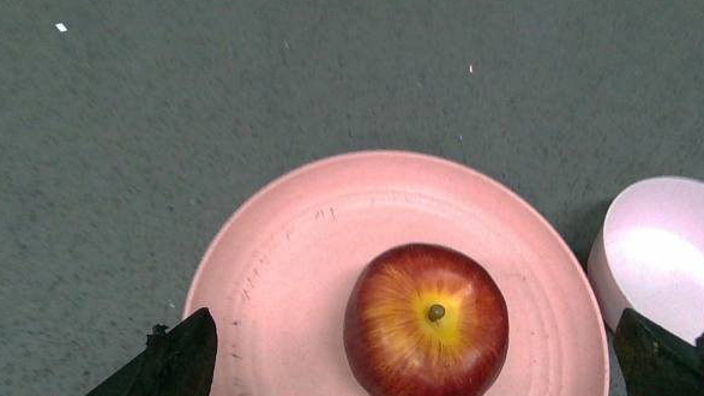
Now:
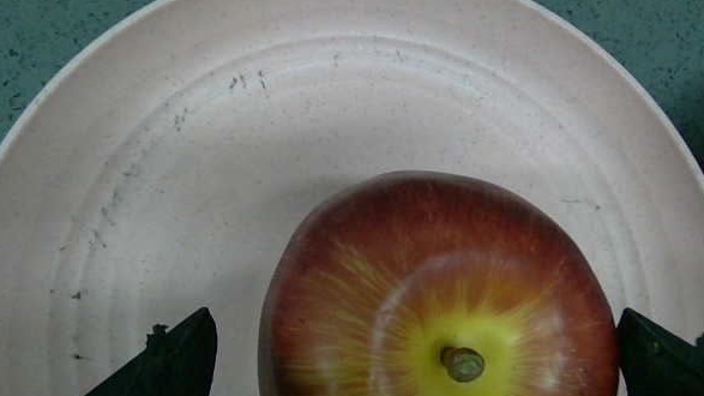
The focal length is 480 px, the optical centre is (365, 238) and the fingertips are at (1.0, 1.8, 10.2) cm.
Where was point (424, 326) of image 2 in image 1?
[420, 296]
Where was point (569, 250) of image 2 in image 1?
[479, 269]
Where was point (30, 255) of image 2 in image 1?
[215, 299]
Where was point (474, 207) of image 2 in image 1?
[437, 251]
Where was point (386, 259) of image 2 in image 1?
[404, 270]
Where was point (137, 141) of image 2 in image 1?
[267, 243]
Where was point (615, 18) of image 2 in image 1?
[530, 177]
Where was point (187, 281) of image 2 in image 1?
[293, 317]
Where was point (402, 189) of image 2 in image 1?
[409, 246]
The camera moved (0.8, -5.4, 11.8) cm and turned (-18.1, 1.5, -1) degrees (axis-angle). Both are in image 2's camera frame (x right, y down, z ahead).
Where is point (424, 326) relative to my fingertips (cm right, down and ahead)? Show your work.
Same point in image 1: (420, 296)
Lens distortion: small
With the camera's turn undone = (420, 296) rotated by (18.1, -1.5, 1) degrees = (408, 144)
Shift in y = 144 − 326 = -182 px
Pixels from centre = 144 − 238 = -94 px
Depth = (focal length × move down − pixels from centre × move ahead) / shift = (480 × (-5.4) − (-94) × 11.8) / (-182) = (-2592 − (-1109.2)) / (-182) = -1482.8 / (-182) = 8.1 cm
Right of the camera = (x − centre x) × depth / focal length = (424 − 365) × 8.1 / 480 = 1.0 cm
Down from the camera = (y − centre y) × depth / focal length = (326 − 238) × 8.1 / 480 = 1.5 cm
From the fingertips = (right, down, depth) − fingertips = (1.0, 1.5, 8.1) − (1.0, 1.8, 10.2) = (0.0, -0.3, -2.1) cm
Is that point where the fingertips would close? maybe
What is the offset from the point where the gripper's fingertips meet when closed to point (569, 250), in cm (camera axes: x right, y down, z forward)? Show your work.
Same point in image 1: (479, 269)
Lens distortion: small
With the camera's turn undone = (479, 269) rotated by (18.1, -1.5, 1) degrees = (470, 117)
Shift in y = 117 − 250 = -133 px
Pixels from centre = 117 − 238 = -121 px
Depth = (focal length × move down − pixels from centre × move ahead) / shift = (480 × (-5.4) − (-121) × 11.8) / (-133) = (-2592 − (-1427.8)) / (-133) = -1164.2 / (-133) = 8.8 cm
Right of the camera = (x − centre x) × depth / focal length = (569 − 365) × 8.8 / 480 = 3.7 cm
Down from the camera = (y − centre y) × depth / focal length = (250 − 238) × 8.8 / 480 = 0.2 cm
From the fingertips = (right, down, depth) − fingertips = (3.7, 0.2, 8.8) − (1.0, 1.8, 10.2) = (2.7, -1.6, -1.4) cm
Is that point where the fingertips would close? no
